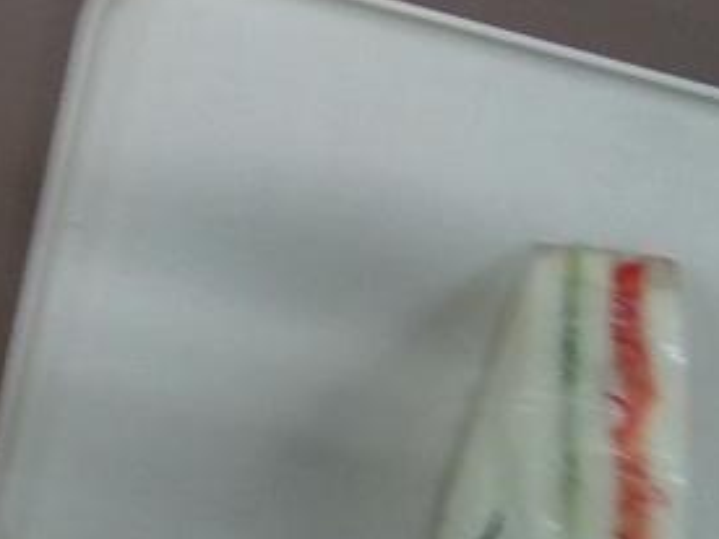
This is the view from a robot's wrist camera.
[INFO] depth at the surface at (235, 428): 37.7 cm
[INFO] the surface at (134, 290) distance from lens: 36.1 cm
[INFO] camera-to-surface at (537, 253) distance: 36.6 cm
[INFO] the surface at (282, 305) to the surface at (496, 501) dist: 10.2 cm
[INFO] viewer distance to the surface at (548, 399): 35.8 cm
